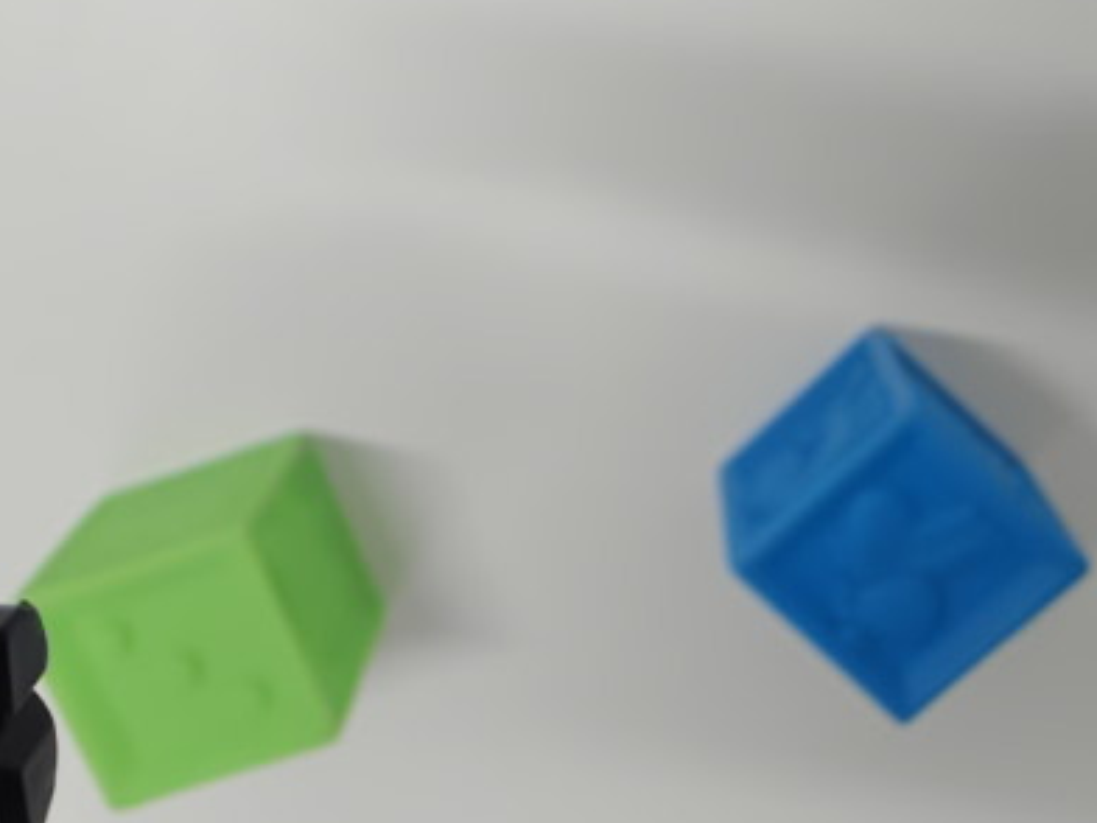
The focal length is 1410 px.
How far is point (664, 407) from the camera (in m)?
0.342
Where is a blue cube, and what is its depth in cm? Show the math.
Location: (882, 516)
Opposite edges: (778, 417), (1000, 639)
Apparent size = sqrt((1000 - 778)^2 + (639 - 417)^2) = 314 px
Physical size ≈ 7.0 cm
Depth = focal length * physical size / apparent size = 1410 * 7.0 / 314 = 31.4 cm
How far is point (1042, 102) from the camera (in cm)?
32.2
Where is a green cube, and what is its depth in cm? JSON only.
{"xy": [211, 606], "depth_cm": 29.6}
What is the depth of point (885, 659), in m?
0.302
